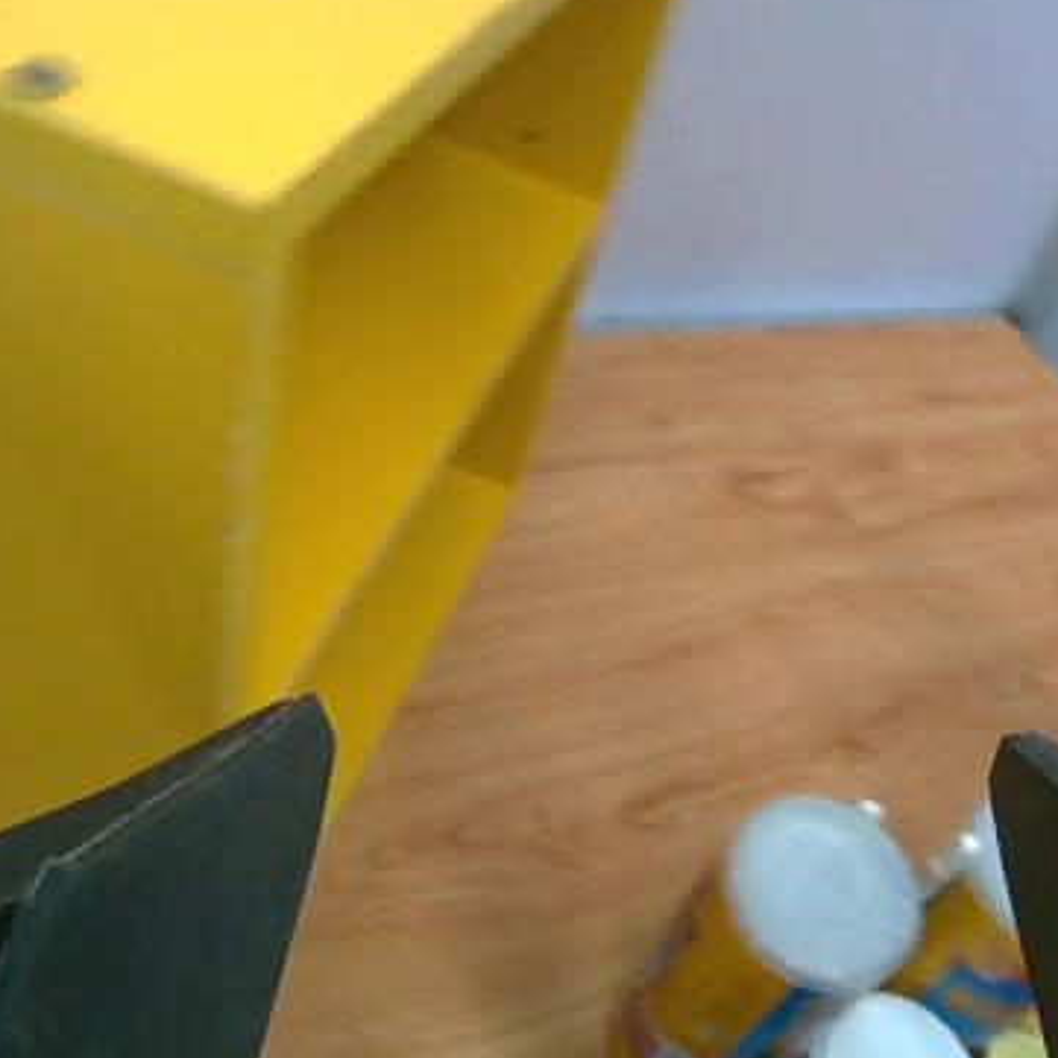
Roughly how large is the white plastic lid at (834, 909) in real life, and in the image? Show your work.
Actual size ≈ 6.4 cm
Endpoints: (766, 807), (882, 980)
Size in the image = √((882 - 766)² + (980 - 807)²) = 208 px
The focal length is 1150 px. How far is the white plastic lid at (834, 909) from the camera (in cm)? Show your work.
Depth = focal length · actual size / size in the image = 1150 · 6.4 / 208 = 35.4 cm
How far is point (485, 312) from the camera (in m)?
0.422
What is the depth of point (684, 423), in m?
0.735
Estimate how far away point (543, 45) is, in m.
0.463
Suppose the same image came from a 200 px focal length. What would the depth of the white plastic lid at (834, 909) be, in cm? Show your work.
Depth = focal length · actual size / size in the image = 200 · 6.4 / 208 = 6.2 cm
